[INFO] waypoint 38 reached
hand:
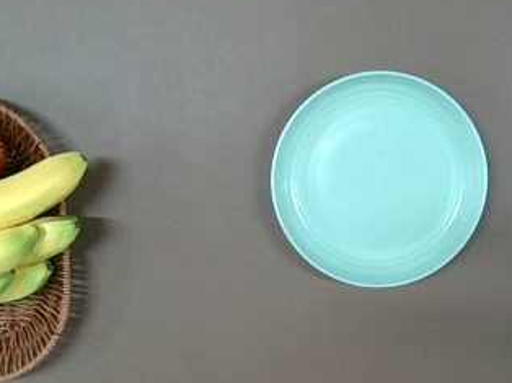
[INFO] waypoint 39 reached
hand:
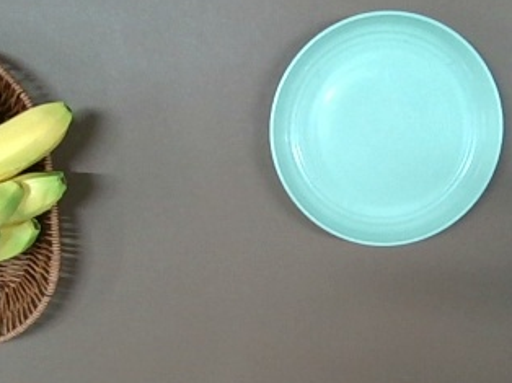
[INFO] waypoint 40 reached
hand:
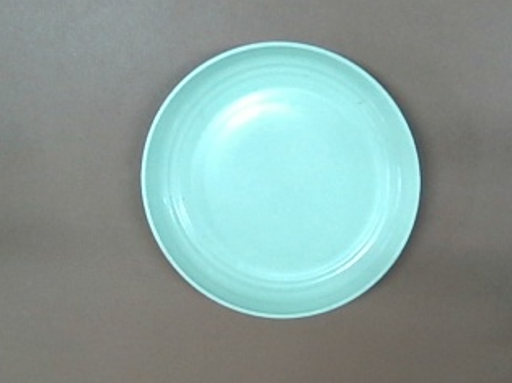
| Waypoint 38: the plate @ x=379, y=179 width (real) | 20.0 centimeters |
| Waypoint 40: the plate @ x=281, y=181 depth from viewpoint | 47.1 centimeters |
